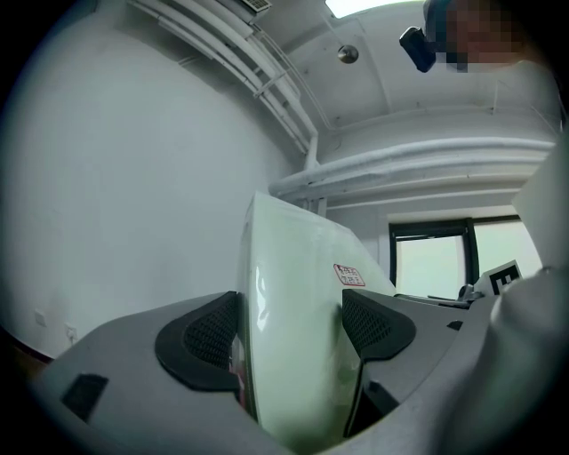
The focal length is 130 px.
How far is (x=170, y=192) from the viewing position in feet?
2.344

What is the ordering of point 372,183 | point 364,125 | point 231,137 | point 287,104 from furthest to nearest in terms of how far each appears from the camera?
1. point 364,125
2. point 287,104
3. point 231,137
4. point 372,183

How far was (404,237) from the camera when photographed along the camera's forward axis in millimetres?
1073

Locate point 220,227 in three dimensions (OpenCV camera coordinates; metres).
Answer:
(-0.520, 0.007, 1.005)

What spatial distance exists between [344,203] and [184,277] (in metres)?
1.590

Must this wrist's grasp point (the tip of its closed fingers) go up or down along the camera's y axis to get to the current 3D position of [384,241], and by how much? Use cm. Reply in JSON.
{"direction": "down", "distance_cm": 7.1}

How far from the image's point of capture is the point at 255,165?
1.289m

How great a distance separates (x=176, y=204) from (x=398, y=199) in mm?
1811

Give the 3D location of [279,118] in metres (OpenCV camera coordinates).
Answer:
(-0.073, -1.179, 1.224)

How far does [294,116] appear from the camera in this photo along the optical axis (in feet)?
4.168

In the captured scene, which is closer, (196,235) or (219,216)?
(196,235)

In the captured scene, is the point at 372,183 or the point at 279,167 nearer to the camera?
the point at 372,183

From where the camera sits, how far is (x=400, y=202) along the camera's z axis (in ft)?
3.318

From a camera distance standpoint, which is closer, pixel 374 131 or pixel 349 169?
pixel 349 169

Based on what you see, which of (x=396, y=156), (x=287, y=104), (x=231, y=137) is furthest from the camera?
(x=287, y=104)

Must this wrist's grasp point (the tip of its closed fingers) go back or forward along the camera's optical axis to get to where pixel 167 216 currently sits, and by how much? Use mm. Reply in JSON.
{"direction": "forward", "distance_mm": 593}

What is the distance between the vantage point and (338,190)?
1156 millimetres

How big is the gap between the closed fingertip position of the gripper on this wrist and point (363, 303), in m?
0.060

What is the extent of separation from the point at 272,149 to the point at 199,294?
1.641m

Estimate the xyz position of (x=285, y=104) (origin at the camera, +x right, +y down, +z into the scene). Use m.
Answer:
(-0.006, -1.372, 1.190)

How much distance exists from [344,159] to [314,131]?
702 mm

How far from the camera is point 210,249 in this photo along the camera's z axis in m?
0.929

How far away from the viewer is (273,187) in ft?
4.586

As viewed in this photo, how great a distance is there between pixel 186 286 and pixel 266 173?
4.196 ft

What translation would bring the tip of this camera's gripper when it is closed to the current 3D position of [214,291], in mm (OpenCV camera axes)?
(-570, 451, 814)

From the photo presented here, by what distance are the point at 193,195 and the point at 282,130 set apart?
4.909 feet

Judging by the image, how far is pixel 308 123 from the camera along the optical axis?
4.081 feet
